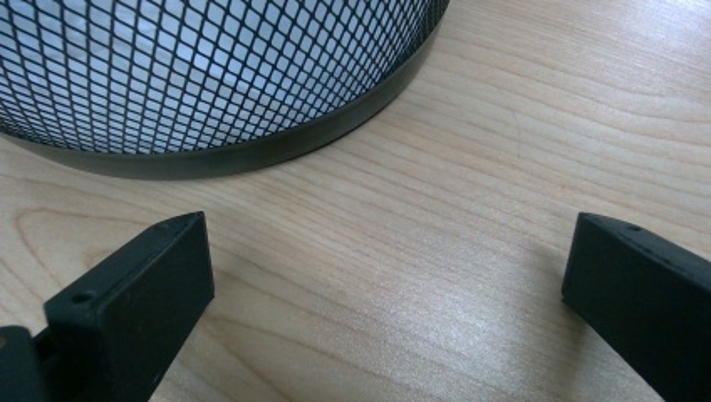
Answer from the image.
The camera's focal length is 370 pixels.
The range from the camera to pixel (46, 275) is 12.4 centimeters.
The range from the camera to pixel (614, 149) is 13.9 centimeters.
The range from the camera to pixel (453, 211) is 12.8 centimeters.
